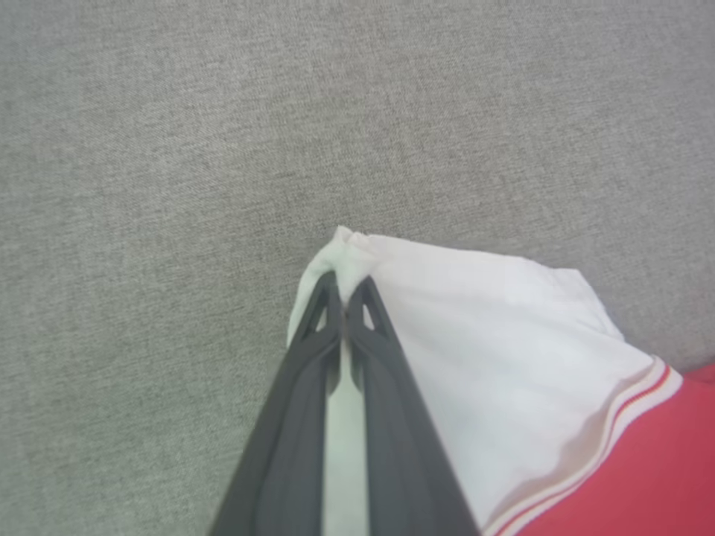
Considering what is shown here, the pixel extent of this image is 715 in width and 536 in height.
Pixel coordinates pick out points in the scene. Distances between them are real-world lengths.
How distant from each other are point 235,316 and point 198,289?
0.02 m

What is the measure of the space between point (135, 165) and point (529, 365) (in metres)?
0.19

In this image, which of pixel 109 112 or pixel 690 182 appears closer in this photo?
pixel 109 112

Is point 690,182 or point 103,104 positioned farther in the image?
point 690,182

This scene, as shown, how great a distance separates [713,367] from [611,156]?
0.11 metres

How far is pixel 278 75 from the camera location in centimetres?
16.1

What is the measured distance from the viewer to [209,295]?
14.5cm

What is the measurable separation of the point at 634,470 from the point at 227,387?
0.603 feet

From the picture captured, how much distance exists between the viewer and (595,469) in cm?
15.9

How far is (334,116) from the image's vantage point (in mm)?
161

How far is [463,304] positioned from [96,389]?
14.8 centimetres

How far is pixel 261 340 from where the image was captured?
0.15 m

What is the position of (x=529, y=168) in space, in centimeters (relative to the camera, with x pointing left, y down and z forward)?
(-8.0, -4.7, 16.7)

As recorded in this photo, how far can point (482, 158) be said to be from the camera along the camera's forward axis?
0.17 meters

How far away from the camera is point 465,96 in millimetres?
169

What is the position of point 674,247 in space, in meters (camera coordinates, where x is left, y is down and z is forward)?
(-0.155, -0.010, 0.172)

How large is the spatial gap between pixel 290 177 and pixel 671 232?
18.5 cm

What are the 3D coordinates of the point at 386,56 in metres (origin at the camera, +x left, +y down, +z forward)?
(-0.014, -0.100, 0.168)

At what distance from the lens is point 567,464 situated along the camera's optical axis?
0.16 meters

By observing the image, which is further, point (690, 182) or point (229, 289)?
point (690, 182)

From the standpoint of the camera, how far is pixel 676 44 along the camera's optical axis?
19.0 centimetres
